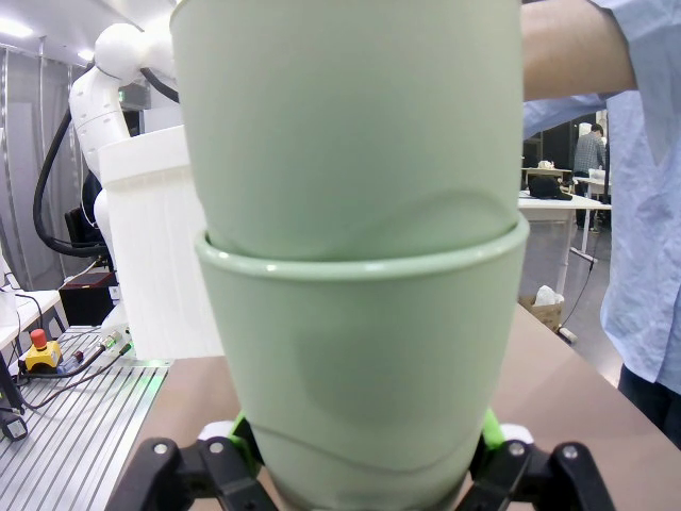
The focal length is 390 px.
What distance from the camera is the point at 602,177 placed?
10.474 feet

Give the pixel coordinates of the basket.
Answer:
(161, 266)

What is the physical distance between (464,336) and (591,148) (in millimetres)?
4496

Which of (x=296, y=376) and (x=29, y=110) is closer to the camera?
(x=296, y=376)

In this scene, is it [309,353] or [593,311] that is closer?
[309,353]

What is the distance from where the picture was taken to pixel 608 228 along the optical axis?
4684 mm

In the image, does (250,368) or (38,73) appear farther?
(38,73)

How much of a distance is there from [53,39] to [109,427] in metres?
4.468

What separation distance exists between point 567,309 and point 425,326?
308.6 centimetres

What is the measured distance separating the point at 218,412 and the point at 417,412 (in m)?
0.417

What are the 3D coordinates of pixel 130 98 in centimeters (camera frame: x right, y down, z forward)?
(-323.0, -262.0, 478.3)

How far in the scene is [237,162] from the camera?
0.058m

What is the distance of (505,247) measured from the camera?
63 mm

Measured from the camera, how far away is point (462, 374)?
70mm

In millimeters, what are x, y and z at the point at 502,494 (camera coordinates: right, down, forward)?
(37, 52, 72)

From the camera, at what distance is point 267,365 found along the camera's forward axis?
7.1 cm

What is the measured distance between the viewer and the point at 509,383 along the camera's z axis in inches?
17.57

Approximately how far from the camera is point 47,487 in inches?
15.74
